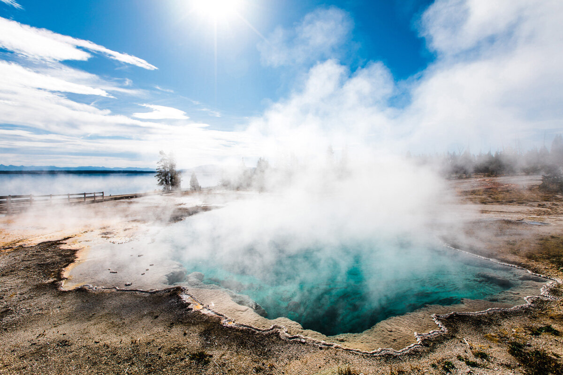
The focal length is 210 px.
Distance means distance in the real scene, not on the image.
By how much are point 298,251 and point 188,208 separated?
41.6 feet

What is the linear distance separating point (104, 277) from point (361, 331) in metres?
6.87

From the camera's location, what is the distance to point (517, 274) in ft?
21.1

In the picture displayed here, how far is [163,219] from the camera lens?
13.9 meters

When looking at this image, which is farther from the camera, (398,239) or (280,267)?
(398,239)

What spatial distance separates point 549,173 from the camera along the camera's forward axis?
21312 millimetres

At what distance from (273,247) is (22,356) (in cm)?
717

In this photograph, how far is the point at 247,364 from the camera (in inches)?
130

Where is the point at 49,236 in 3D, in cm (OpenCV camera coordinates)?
(-1045, 218, 959)

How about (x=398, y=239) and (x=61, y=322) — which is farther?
(x=398, y=239)

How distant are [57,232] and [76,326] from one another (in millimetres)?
9129

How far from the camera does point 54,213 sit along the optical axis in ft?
47.3

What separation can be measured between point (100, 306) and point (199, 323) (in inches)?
94.2

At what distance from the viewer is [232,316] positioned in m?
4.56

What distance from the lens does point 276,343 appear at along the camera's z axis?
378 cm

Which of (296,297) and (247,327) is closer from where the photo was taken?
(247,327)

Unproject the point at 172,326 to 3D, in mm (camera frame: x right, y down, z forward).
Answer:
(-2099, 2668, 4102)

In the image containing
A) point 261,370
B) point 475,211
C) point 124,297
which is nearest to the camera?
point 261,370

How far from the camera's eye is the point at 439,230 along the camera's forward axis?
443 inches

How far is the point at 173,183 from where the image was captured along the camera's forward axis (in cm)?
3744

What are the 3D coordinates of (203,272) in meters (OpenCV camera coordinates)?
(-2.57, 2.80, 7.00)

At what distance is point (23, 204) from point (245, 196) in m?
18.1

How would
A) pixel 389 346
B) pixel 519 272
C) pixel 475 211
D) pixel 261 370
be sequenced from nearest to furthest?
pixel 261 370
pixel 389 346
pixel 519 272
pixel 475 211
